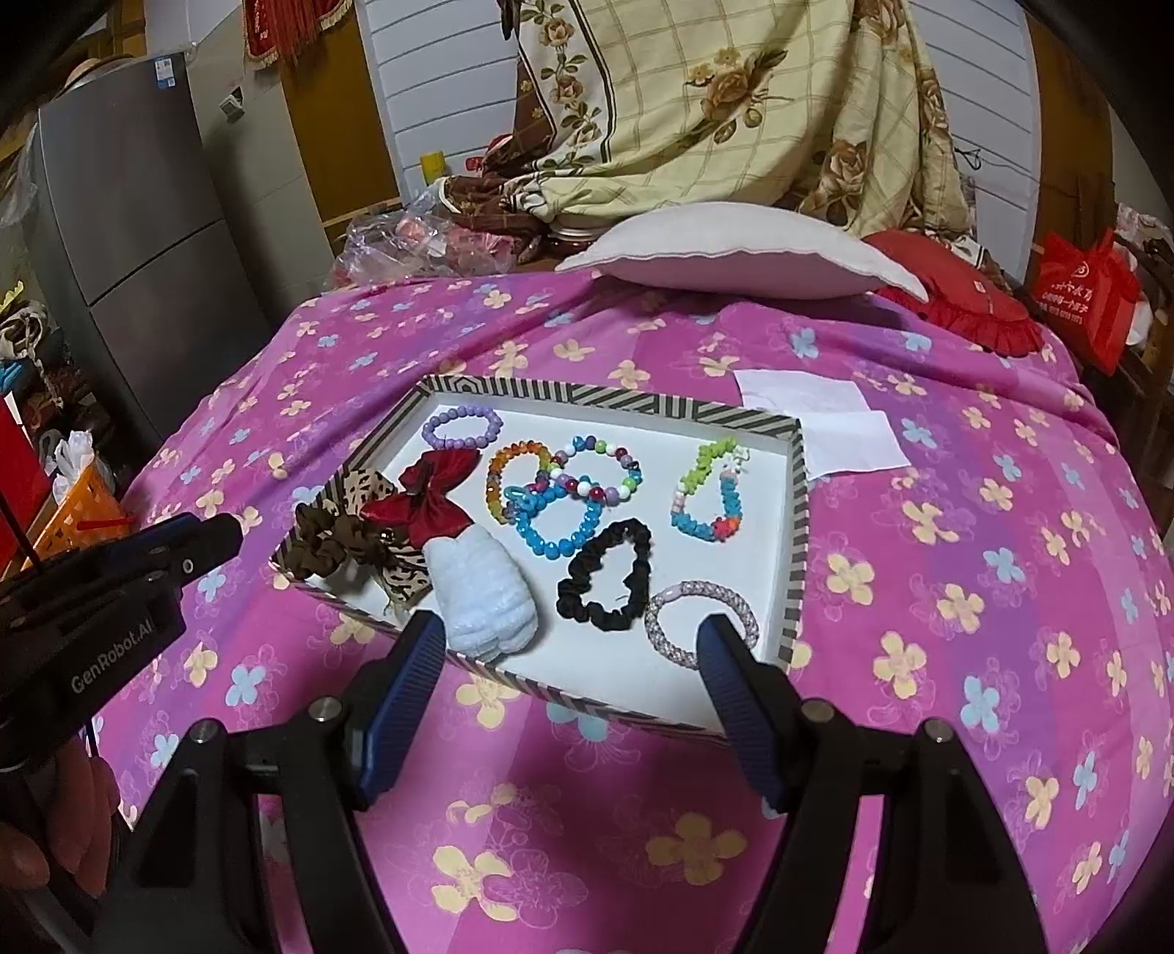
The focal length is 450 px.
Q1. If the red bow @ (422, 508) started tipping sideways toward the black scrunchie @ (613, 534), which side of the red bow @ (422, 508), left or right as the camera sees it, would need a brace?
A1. Right

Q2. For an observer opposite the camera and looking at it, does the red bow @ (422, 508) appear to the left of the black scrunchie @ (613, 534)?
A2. No

